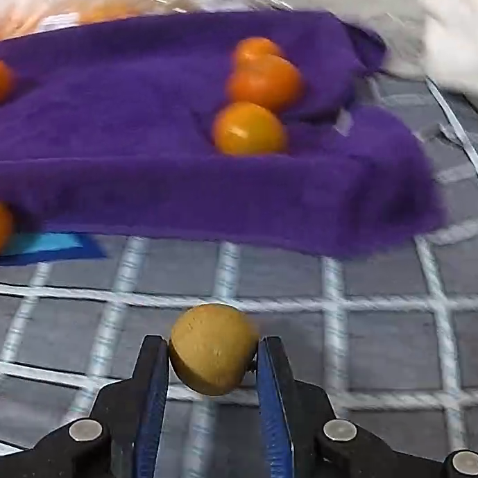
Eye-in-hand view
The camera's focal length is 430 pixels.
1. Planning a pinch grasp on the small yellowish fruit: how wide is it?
0.025 metres
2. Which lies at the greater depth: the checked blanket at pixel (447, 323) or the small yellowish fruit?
the checked blanket
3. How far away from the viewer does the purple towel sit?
0.244 metres
